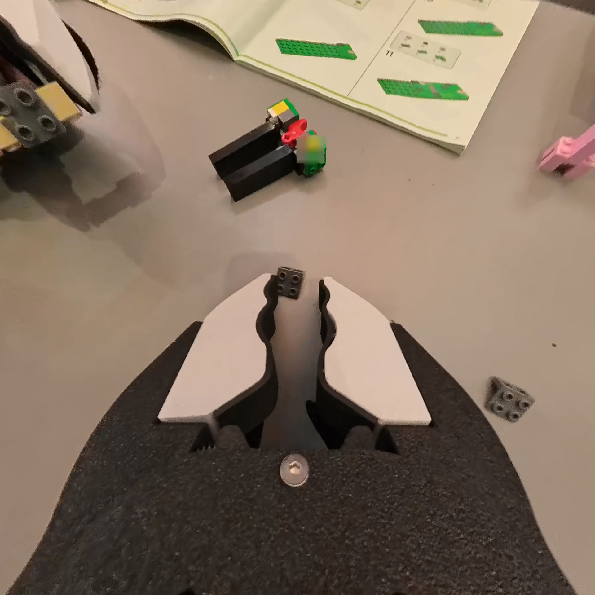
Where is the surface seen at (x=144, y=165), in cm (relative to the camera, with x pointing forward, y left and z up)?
(18.4, 11.3, 9.8)

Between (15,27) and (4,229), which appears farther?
(4,229)

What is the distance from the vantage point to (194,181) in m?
0.180

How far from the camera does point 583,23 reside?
21.2cm

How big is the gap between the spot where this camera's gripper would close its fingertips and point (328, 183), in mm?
81

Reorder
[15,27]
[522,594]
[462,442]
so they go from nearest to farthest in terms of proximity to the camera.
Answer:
[522,594], [462,442], [15,27]

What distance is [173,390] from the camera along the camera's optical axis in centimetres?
6.9

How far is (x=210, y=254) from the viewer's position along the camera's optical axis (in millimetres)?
164

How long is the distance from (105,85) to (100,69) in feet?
0.066

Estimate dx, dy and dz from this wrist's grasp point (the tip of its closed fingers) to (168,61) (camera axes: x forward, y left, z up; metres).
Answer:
(0.069, 0.110, 0.191)

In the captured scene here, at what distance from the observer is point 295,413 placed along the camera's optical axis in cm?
13.7

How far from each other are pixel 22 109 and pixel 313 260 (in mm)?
137

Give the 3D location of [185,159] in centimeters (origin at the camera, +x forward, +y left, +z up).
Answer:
(18.5, 8.3, 10.2)

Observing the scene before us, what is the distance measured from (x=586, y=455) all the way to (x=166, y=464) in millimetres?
196

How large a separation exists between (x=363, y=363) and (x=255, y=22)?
0.294 meters

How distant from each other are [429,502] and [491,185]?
20.4 centimetres

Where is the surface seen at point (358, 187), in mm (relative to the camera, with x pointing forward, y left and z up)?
(175, -43, 78)

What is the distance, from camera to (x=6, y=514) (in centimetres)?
12.7

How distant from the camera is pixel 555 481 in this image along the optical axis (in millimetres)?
125

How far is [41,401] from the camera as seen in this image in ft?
0.465

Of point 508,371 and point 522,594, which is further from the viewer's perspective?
point 508,371

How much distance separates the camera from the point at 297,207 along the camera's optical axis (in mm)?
172

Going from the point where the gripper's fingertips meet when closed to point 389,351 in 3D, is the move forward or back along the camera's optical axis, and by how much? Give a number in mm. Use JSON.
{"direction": "back", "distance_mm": 61}

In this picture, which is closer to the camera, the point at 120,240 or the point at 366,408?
the point at 366,408

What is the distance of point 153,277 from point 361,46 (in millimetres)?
249

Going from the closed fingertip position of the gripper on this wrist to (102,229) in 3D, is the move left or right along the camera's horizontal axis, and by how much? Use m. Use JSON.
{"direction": "left", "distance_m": 0.133}

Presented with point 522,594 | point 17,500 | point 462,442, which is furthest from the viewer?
point 17,500
